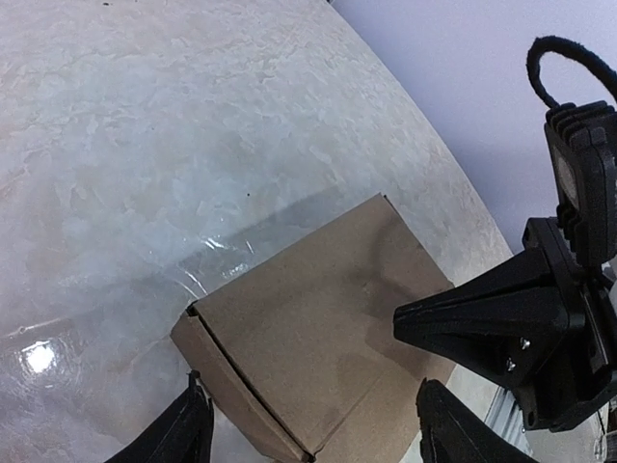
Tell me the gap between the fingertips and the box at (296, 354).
Around 6.5 centimeters, I'd say.
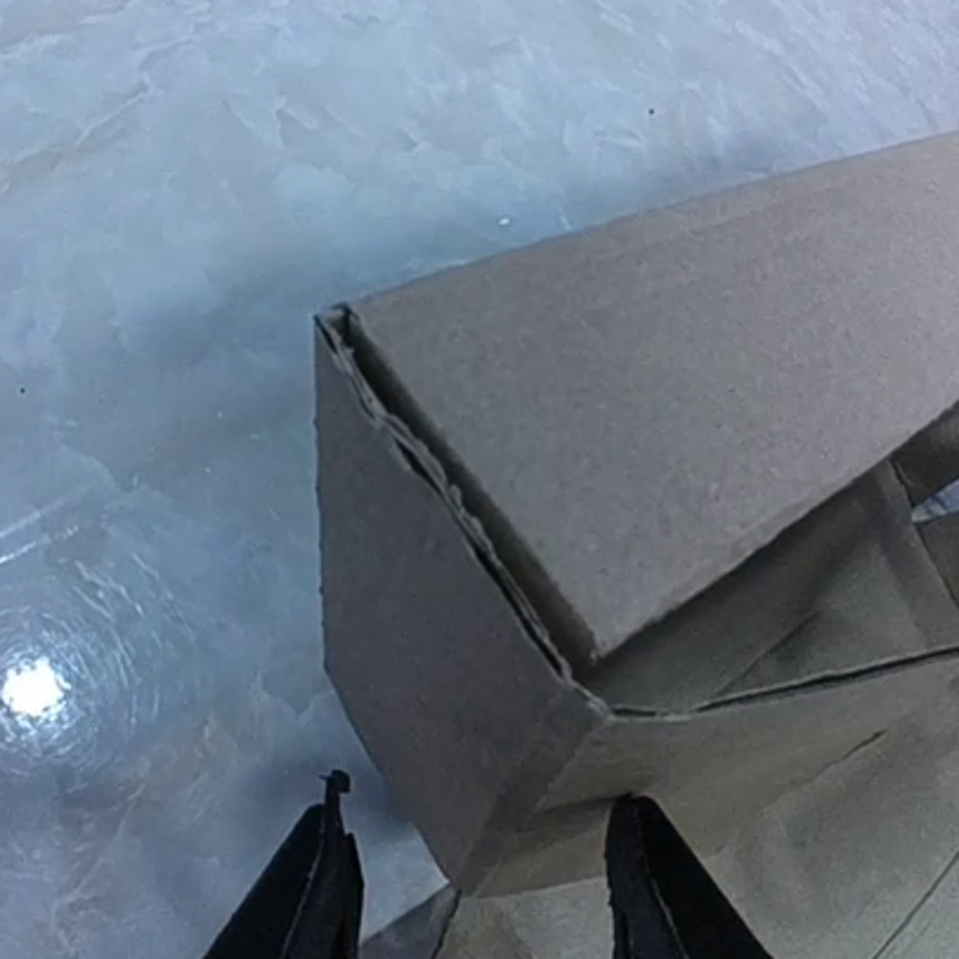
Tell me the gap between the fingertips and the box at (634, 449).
Around 5.1 centimeters, I'd say.
